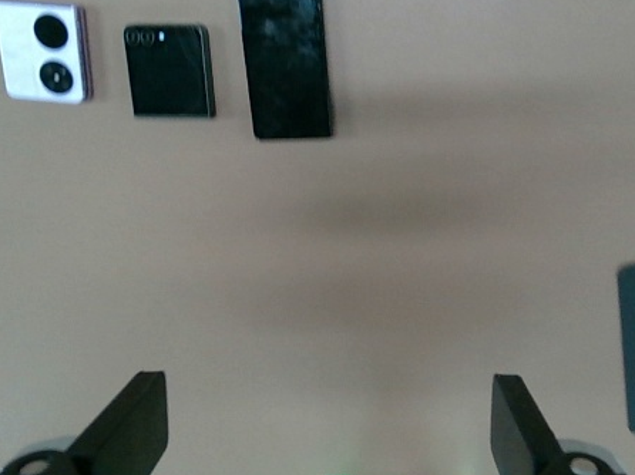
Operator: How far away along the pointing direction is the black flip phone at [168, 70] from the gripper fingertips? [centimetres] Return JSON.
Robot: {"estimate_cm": 33}
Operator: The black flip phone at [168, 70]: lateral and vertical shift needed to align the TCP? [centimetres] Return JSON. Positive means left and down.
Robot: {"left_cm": 16, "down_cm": -13}
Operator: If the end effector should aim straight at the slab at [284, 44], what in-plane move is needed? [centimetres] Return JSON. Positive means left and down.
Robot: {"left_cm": 6, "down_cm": -15}
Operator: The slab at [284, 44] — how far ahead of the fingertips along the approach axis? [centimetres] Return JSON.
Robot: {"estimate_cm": 32}
